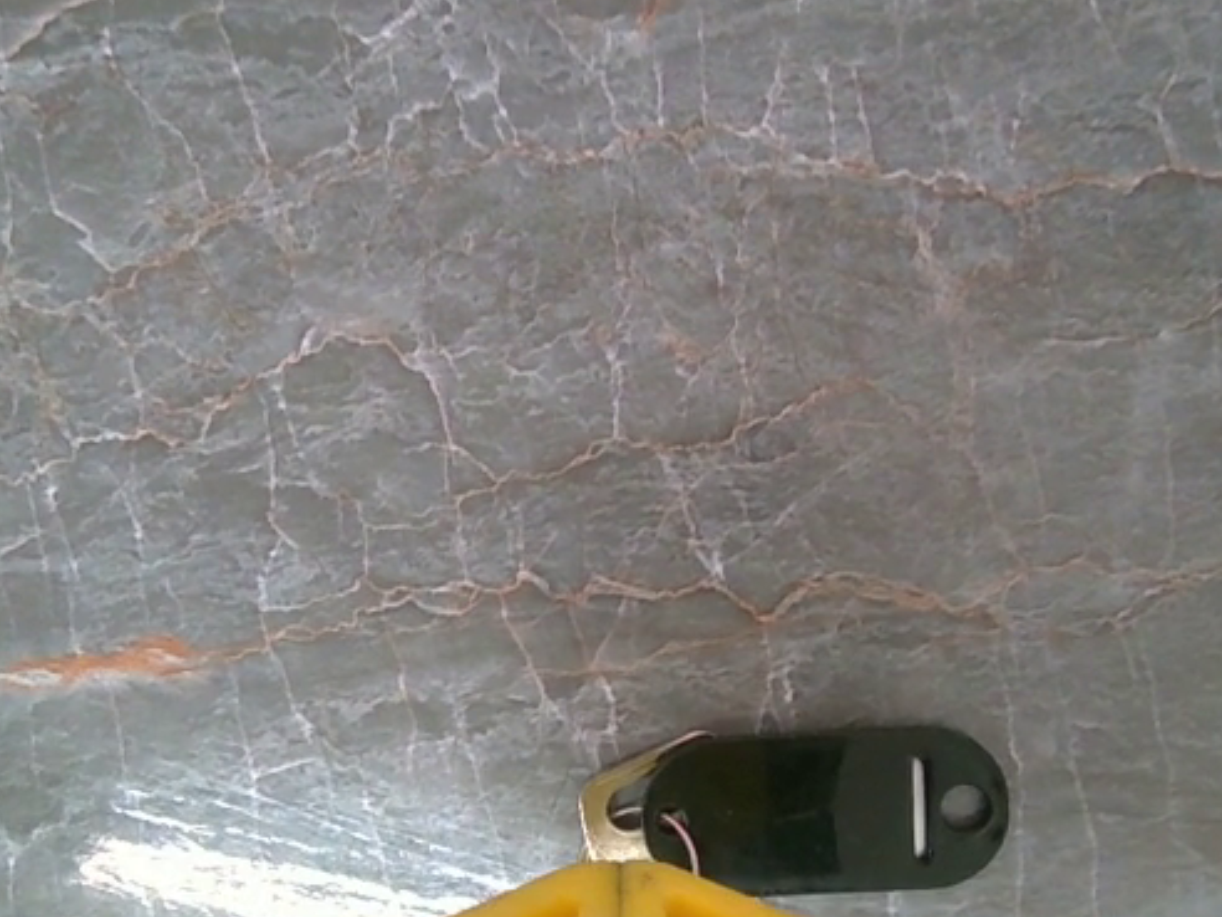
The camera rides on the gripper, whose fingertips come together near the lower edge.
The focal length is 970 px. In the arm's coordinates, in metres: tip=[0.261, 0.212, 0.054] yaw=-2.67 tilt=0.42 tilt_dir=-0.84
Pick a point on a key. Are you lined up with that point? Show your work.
Key: at (617, 806)
Going straight down, the gripper lands at: (661, 792)
Error right in the image ≈ -0.006 m
Error up in the image ≈ -0.003 m
Image right, in the arm's axes = (cos(yaw), sin(yaw)) = (cos(-2.67), sin(-2.67)) = (-0.891, -0.454)
Image up, in the arm's axes = (-sin(yaw), cos(yaw)) = (0.454, -0.891)
Move = error right × image right + error up × image up = -0.006 × (-0.891, -0.454) + (-0.003) × (0.454, -0.891) = (0.004, 0.005) m
Target = tip + move = (0.261, 0.212) + (0.004, 0.005) = (0.265, 0.217) m
Distance to move = √(0.004² + 0.005²) = 0.006 m
Lined up (within 0.02 m)? 0.006 < 0.02, so yes
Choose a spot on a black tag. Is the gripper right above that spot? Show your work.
Black tag: at (840, 808)
Going straight down, the gripper lands at: (661, 792)
Error right in the image ≈ 0.024 m
Error up in the image ≈ -0.002 m
Image right, in the arm's axes = (cos(yaw), sin(yaw)) = (cos(-2.67), sin(-2.67)) = (-0.891, -0.454)
Image up, in the arm's axes = (-sin(yaw), cos(yaw)) = (0.454, -0.891)
Move = error right × image right + error up × image up = 0.024 × (-0.891, -0.454) + (-0.002) × (0.454, -0.891) = (-0.022, -0.009) m
Target = tip + move = (0.261, 0.212) + (-0.022, -0.009) = (0.239, 0.203) m
Distance to move = √((-0.022)² + (-0.009)²) = 0.024 m
Lined up (within 0.02 m)? 0.024 ≥ 0.02, so no
